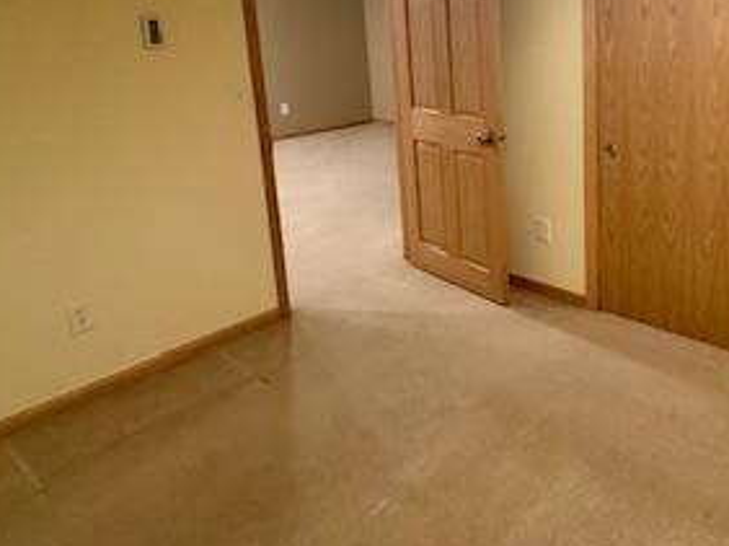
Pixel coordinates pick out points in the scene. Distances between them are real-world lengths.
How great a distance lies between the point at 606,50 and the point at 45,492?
8.16ft

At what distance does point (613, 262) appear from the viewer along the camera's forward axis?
9.41 ft

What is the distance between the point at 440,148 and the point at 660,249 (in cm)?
123

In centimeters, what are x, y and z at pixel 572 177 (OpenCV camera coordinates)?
(100, -45, 292)

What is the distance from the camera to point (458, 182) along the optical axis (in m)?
3.23

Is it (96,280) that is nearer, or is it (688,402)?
(688,402)

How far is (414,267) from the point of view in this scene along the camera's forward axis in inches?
148

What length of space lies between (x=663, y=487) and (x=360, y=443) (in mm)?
1016

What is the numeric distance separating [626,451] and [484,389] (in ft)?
2.04

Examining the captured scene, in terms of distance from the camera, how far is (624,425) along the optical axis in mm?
2248

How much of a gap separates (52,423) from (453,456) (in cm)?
148

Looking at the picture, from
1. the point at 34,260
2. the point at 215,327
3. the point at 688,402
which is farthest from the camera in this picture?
the point at 215,327

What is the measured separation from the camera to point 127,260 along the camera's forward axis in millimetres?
2925

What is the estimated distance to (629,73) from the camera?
2440 millimetres

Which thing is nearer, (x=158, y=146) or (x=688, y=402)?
(x=688, y=402)

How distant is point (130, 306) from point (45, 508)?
30.6 inches

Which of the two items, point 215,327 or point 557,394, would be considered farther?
point 215,327

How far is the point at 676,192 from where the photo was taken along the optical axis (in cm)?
247

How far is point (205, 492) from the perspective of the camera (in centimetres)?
237

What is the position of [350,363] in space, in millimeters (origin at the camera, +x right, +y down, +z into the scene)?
(-6, 349, 2938)

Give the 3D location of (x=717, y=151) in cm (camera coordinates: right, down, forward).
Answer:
(139, -46, 225)

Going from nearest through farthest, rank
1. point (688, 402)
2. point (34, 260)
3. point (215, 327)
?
1. point (688, 402)
2. point (34, 260)
3. point (215, 327)

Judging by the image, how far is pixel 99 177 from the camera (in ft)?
9.05
